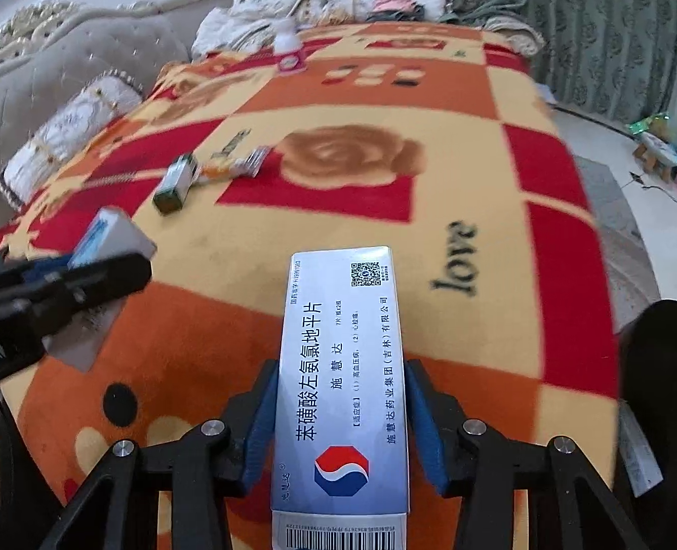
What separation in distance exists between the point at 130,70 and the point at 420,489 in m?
1.58

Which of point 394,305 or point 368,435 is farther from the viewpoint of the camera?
point 394,305

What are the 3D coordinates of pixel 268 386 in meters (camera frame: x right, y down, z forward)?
(-0.022, 0.034, 0.090)

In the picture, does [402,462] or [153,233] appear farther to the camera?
[153,233]

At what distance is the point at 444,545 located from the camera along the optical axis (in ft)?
0.28

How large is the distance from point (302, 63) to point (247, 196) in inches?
14.06

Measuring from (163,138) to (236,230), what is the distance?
0.966 feet

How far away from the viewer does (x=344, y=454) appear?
0.08 m

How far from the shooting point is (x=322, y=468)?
3.04 inches

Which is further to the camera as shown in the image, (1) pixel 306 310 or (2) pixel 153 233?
(2) pixel 153 233

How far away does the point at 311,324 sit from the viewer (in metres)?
0.11

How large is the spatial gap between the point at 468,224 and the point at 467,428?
0.472 ft

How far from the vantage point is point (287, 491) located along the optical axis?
0.07 meters

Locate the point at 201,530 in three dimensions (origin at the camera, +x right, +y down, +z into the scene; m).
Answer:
(-0.025, 0.046, 0.039)

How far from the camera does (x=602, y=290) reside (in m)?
0.14

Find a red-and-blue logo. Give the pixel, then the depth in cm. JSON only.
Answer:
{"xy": [342, 471], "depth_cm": 7.6}

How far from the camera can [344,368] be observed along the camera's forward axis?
3.78 inches

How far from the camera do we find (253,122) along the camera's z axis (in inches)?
13.01
